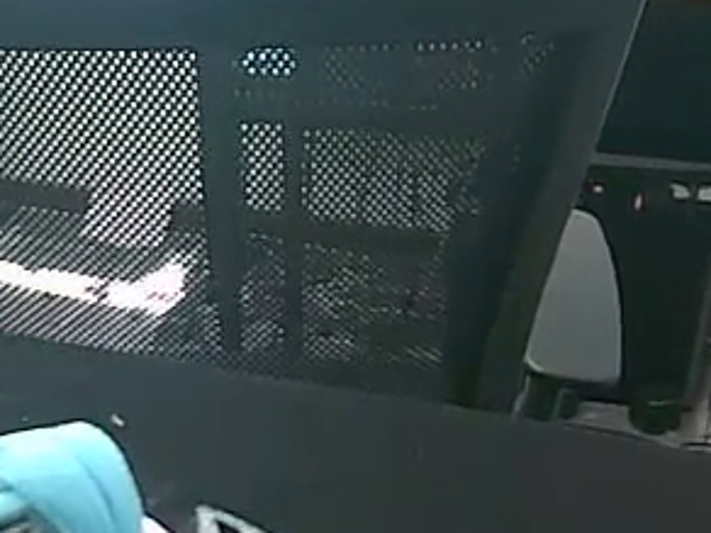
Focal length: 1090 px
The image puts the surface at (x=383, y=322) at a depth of 50 centimetres.
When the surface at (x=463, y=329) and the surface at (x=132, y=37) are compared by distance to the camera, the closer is the surface at (x=132, y=37).
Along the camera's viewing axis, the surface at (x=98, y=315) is 52 centimetres out.
